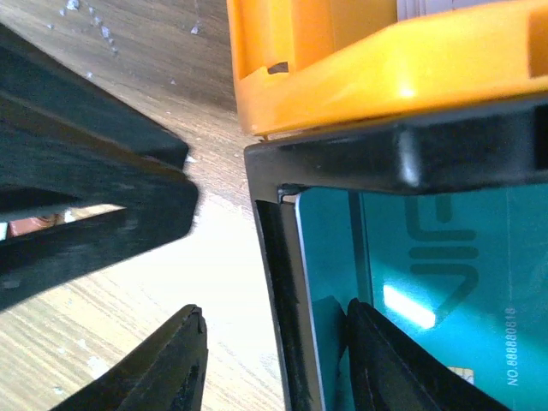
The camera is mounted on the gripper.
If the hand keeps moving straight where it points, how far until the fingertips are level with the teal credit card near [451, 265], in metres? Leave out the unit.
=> 0.02
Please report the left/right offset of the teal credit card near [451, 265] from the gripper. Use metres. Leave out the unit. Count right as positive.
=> +0.06
